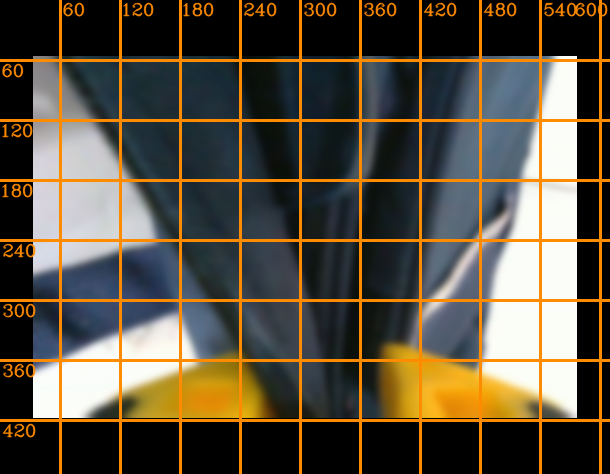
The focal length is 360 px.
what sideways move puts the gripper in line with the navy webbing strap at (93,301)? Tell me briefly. 2.8 in left, approximately.
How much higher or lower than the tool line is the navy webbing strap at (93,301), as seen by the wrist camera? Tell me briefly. Should be 0.2 in up.
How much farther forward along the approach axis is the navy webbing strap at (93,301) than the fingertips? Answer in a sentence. The navy webbing strap at (93,301) is 0.7 in ahead.
